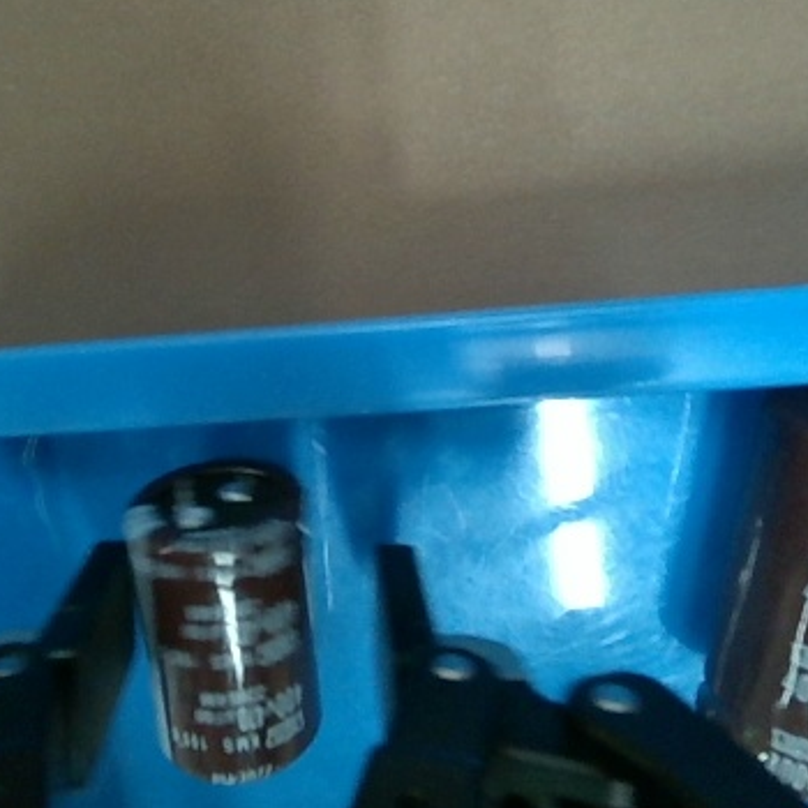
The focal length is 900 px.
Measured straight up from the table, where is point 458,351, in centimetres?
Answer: 3.5
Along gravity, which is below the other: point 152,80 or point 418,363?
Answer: point 152,80
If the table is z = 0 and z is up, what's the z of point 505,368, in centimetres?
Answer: 3.5
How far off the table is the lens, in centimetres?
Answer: 14.8
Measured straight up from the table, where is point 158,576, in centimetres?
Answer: 2.7
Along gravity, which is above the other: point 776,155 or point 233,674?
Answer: point 233,674
